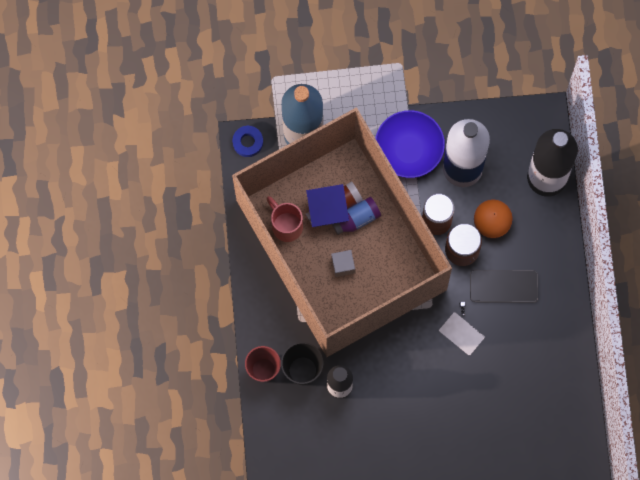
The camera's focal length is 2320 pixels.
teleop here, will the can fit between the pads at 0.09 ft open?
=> no
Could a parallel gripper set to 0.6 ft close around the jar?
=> yes
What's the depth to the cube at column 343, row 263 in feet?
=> 16.4 ft
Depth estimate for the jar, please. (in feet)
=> 16.2 ft
